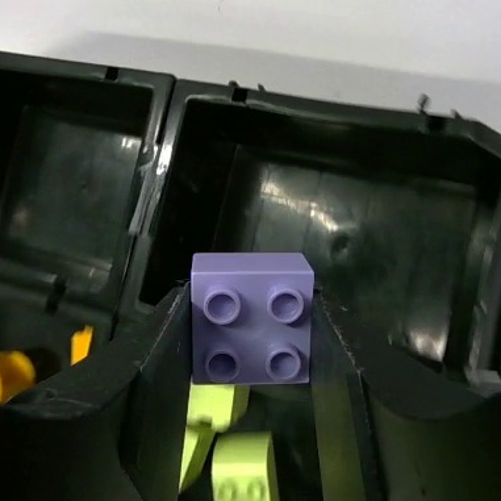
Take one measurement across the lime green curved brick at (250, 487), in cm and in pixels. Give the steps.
True span ≈ 3.4 cm
Edges: (214, 491), (277, 485)
Apparent span = √((277 - 214)² + (491 - 485)²) = 63 px
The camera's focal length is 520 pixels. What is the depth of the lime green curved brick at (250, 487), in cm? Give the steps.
Distance from the camera = focal length × true span / apparent span = 520 × 3.4 / 63 = 28.1 cm
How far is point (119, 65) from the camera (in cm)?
35.3
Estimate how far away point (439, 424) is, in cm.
4.3
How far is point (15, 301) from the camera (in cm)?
26.3
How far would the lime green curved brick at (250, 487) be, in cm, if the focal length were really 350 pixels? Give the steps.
Distance from the camera = focal length × true span / apparent span = 350 × 3.4 / 63 = 18.9 cm
